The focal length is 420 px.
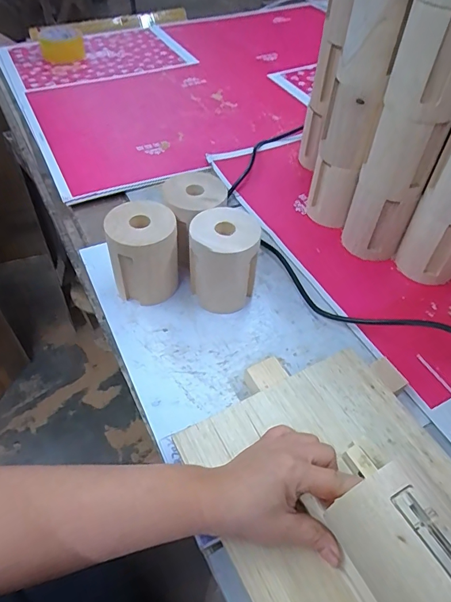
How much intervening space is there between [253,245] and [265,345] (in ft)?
0.39

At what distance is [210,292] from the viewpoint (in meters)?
0.51

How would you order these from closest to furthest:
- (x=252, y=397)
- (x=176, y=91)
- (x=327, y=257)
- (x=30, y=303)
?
1. (x=252, y=397)
2. (x=327, y=257)
3. (x=176, y=91)
4. (x=30, y=303)

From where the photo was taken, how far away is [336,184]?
23.33 inches

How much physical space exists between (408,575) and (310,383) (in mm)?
191

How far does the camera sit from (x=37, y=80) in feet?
3.25

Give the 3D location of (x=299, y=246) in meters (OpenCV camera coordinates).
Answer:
(0.106, -0.078, 0.603)

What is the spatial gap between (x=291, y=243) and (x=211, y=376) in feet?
0.81

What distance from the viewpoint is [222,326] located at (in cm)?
50.1

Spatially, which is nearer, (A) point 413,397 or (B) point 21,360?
(A) point 413,397

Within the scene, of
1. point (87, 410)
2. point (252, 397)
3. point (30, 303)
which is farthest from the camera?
point (30, 303)

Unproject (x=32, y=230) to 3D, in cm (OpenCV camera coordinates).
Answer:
(-67.7, -24.7, 146.9)

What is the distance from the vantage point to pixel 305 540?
0.31 m

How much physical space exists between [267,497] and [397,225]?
1.308ft

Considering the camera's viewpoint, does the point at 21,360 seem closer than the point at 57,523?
No

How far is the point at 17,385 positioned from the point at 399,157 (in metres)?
1.13

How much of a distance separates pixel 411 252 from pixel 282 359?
0.766 ft

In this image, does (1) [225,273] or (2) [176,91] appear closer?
(1) [225,273]

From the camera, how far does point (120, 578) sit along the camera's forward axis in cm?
42.5

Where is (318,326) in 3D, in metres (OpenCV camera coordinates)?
(0.113, 0.031, 0.508)

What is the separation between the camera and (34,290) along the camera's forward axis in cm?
143.1

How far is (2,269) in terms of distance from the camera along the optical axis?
1.45 metres

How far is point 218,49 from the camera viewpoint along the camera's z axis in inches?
44.48
